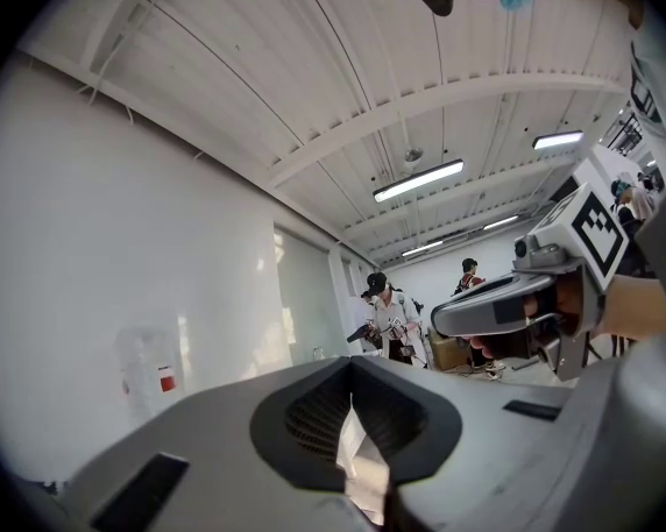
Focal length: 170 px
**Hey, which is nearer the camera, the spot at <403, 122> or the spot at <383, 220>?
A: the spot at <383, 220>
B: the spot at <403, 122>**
B

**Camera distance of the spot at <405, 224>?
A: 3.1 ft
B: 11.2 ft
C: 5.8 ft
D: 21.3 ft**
B

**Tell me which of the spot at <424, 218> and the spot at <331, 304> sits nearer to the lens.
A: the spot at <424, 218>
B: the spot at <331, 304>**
B

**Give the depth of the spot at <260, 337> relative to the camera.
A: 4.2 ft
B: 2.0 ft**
A

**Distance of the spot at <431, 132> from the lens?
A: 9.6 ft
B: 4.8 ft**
B

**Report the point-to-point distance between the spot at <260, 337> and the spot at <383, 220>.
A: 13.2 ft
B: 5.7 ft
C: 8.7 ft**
C

